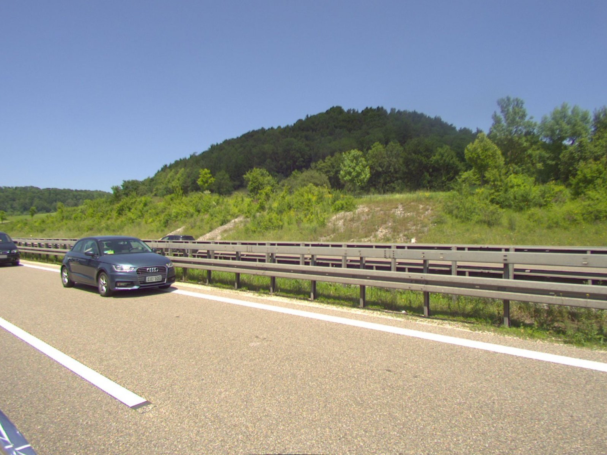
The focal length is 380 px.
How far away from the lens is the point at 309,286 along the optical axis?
31.5ft

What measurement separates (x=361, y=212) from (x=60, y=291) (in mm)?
33623

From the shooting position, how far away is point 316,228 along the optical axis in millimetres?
38106

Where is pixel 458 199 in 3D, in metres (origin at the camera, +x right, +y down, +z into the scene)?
(13.53, -2.37, 33.54)

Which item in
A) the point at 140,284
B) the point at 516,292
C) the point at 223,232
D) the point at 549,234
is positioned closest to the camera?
the point at 516,292

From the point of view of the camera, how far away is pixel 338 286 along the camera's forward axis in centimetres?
920

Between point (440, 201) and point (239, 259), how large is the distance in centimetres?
2962

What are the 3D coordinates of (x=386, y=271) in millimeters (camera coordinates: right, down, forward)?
(1874, 979, 8716)

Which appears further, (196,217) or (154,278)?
(196,217)

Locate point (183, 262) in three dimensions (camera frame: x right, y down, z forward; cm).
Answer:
(-367, 106, 1144)

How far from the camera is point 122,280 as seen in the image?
29.0ft

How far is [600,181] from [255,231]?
31.3 meters

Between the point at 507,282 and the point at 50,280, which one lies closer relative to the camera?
the point at 507,282

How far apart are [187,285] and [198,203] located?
2118 inches

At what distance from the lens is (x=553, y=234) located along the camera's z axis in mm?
25180

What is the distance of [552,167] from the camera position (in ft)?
150

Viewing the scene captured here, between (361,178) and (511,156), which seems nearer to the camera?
(361,178)

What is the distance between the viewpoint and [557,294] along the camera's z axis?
5398 mm

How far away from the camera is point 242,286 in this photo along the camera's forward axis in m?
10.5

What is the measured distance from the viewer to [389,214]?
121 ft

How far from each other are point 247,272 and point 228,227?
138 feet

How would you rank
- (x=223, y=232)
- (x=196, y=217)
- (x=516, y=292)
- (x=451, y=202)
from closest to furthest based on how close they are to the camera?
(x=516, y=292) < (x=451, y=202) < (x=223, y=232) < (x=196, y=217)

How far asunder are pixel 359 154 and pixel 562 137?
22.0m
